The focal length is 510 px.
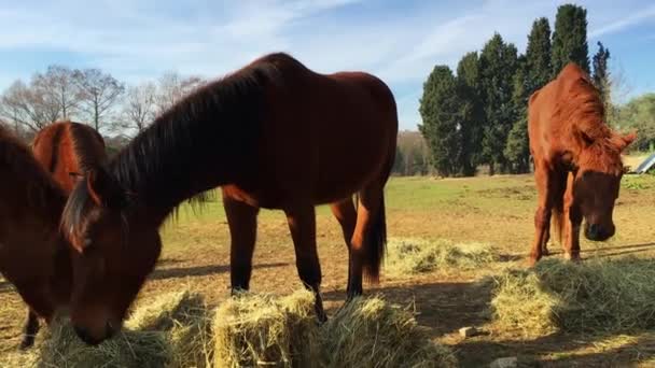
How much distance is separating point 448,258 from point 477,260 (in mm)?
439

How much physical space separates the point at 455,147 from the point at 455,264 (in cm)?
3834

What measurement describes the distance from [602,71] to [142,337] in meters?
38.3

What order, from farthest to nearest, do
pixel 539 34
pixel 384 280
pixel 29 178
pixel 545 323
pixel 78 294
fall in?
pixel 539 34 → pixel 384 280 → pixel 545 323 → pixel 29 178 → pixel 78 294

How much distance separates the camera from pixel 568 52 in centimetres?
3838

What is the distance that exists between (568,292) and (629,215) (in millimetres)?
9102

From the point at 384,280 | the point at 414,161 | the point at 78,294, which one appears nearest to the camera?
the point at 78,294

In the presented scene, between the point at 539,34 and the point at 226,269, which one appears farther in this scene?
the point at 539,34

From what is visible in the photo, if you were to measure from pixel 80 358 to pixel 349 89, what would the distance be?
315 centimetres

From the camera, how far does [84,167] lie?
10.1ft

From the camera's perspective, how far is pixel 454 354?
10.2ft

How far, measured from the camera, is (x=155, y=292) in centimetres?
565

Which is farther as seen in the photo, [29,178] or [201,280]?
[201,280]

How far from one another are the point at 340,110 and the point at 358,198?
147 cm

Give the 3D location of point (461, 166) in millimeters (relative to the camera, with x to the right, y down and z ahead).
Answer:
(11569, -1533, 43781)

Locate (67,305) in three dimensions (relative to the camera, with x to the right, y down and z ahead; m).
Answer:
(-1.59, 0.74, 3.11)

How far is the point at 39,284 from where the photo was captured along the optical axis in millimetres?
3098

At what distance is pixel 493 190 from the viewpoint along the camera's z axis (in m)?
21.7

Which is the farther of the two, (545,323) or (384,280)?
(384,280)

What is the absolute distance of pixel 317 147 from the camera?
388 cm

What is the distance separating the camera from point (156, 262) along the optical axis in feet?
9.80

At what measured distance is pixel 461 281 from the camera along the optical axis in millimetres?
5906

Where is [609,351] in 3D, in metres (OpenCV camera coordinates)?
(1.91, 1.13, 3.43)
